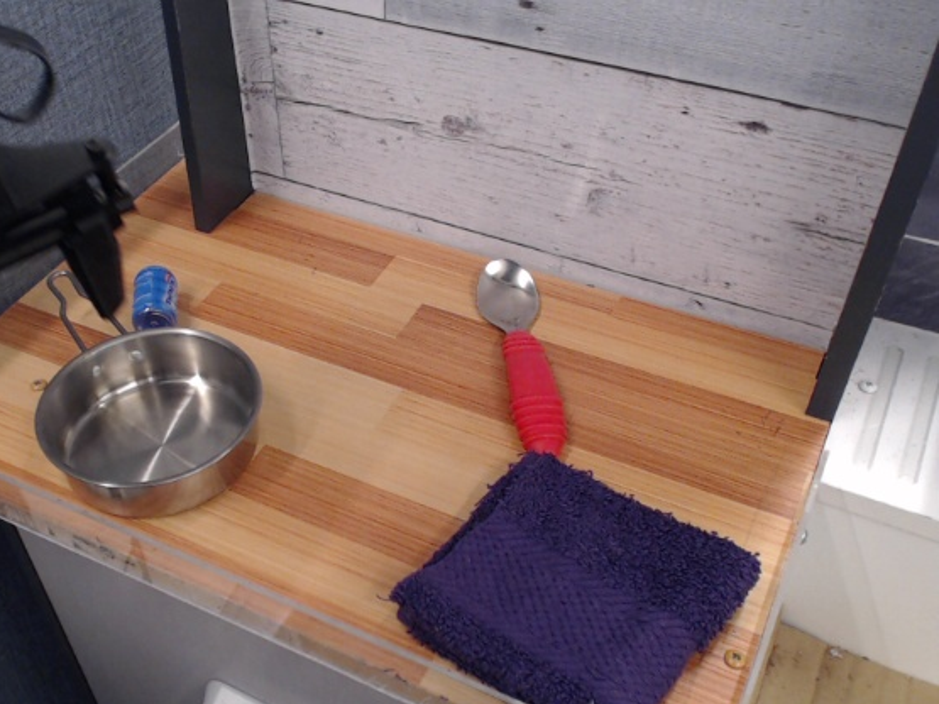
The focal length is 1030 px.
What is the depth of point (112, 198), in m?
0.351
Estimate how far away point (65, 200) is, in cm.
34.1
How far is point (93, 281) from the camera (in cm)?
36.3
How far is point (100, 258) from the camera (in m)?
0.355
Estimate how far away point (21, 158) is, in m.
0.337
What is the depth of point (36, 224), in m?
0.346
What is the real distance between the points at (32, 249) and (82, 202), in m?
0.024
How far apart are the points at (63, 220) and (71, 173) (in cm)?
2.0
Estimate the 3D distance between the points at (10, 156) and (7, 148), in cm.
0.4
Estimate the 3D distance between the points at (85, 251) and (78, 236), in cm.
0.8
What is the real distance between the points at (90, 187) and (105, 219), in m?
0.012
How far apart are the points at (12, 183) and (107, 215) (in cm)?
3.4
